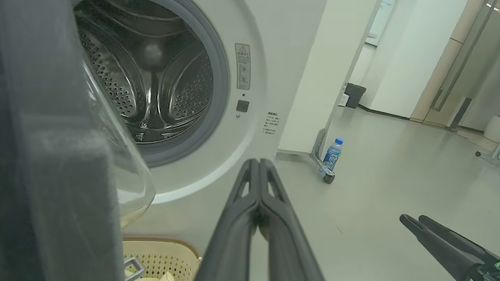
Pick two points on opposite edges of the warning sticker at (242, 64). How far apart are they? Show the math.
Real span ≈ 7.8 cm
Edges: (242, 44), (242, 89)
Span in pixels = 89 − 44 = 45 px
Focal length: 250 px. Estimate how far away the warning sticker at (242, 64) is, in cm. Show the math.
Depth = focal length × real span / span in pixels = 250 × 7.8 / 45 = 43.3 cm
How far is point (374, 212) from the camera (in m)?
1.193
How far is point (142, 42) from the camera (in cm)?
44.0
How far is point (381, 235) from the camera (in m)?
1.050
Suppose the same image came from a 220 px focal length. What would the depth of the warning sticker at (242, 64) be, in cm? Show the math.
Depth = focal length × real span / span in pixels = 220 × 7.8 / 45 = 38.1 cm
